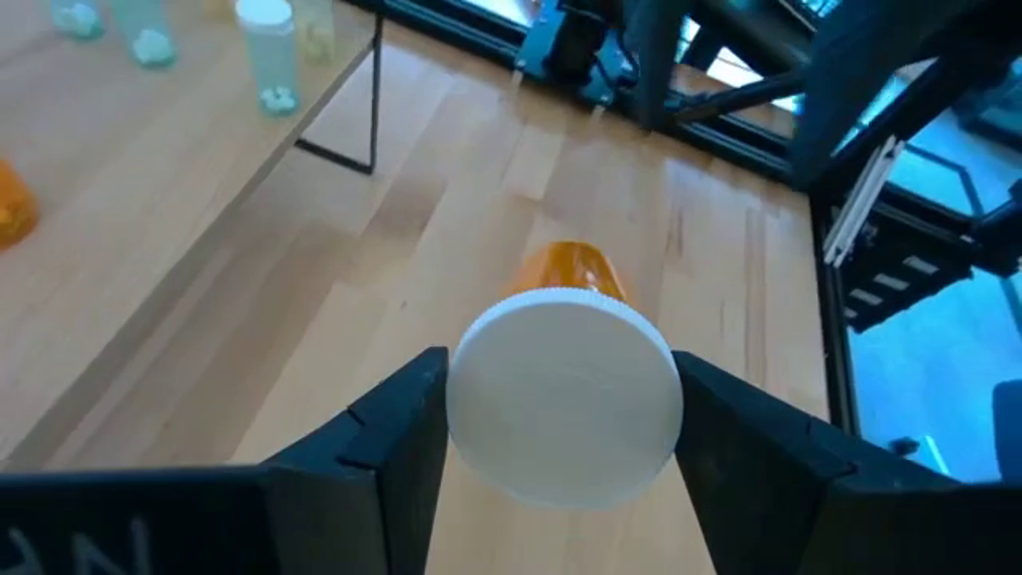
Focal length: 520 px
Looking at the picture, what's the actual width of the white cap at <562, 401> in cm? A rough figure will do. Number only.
5
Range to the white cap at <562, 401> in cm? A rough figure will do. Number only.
10
